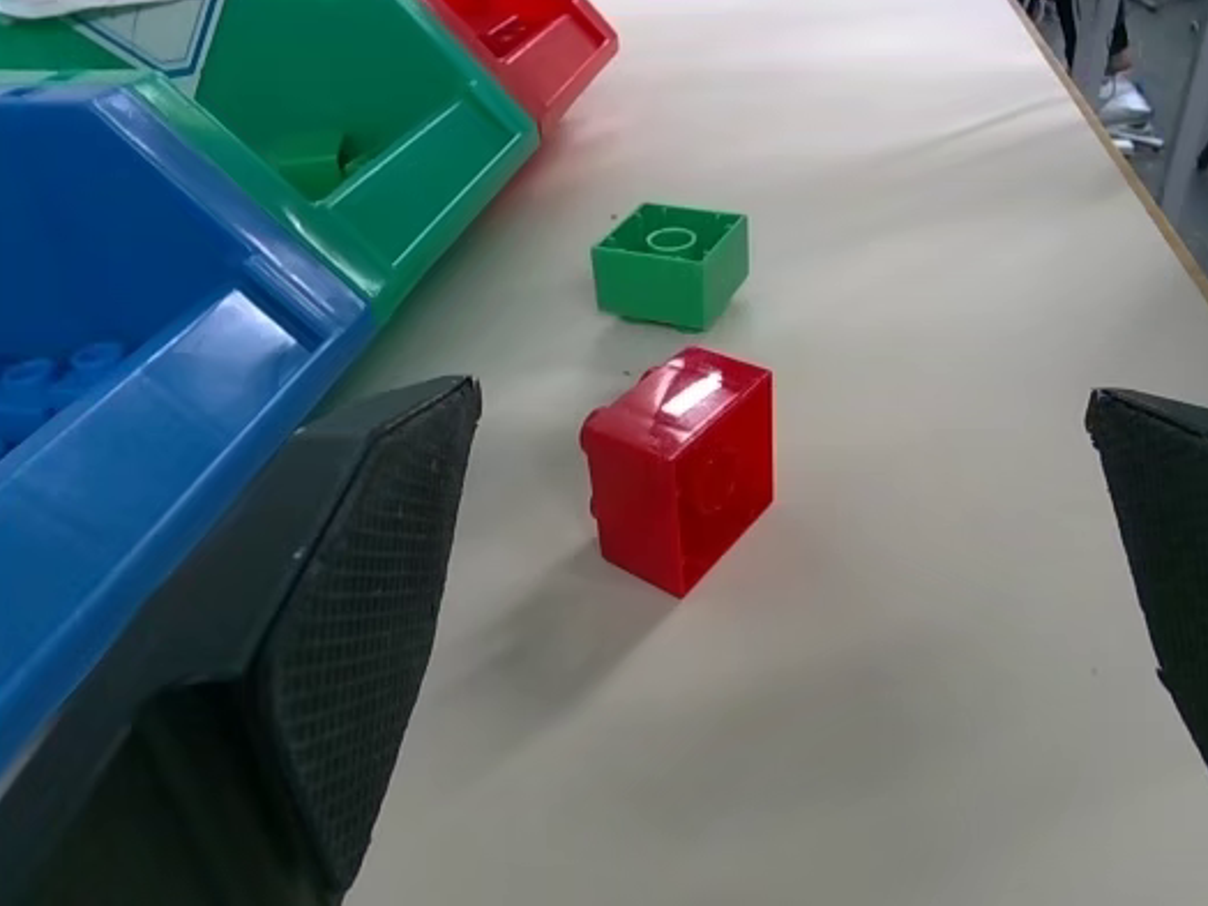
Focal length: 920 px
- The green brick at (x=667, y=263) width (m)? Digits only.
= 0.044
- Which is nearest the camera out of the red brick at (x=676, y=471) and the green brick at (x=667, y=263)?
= red brick
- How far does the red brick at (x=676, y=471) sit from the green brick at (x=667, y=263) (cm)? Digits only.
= 10.0
